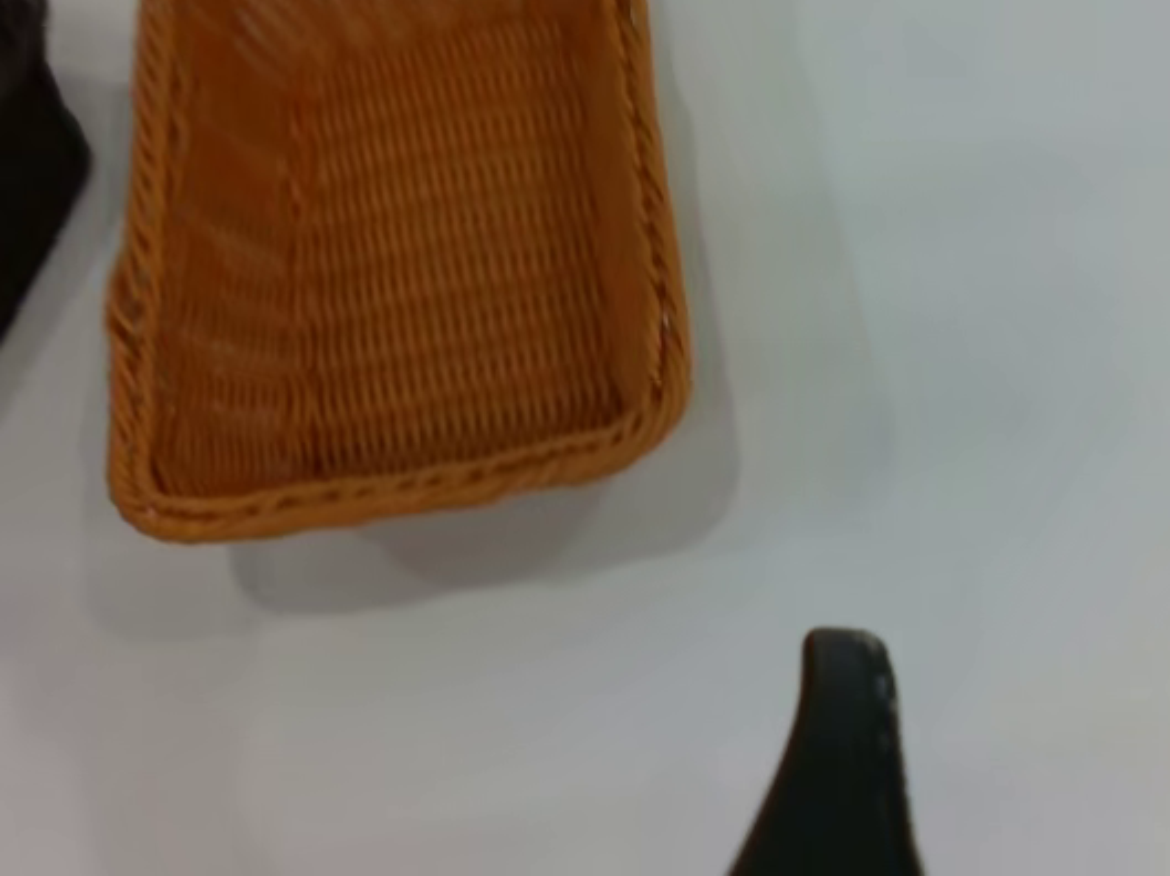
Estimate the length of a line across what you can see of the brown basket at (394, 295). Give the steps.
Real size ≈ 19.5 cm
Edges: (129, 208), (657, 138)
Size in pixels = √((657 - 129)² + (208 - 138)²) = 533 px
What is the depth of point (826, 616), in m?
0.47
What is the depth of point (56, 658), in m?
0.50
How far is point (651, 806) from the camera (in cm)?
45.2
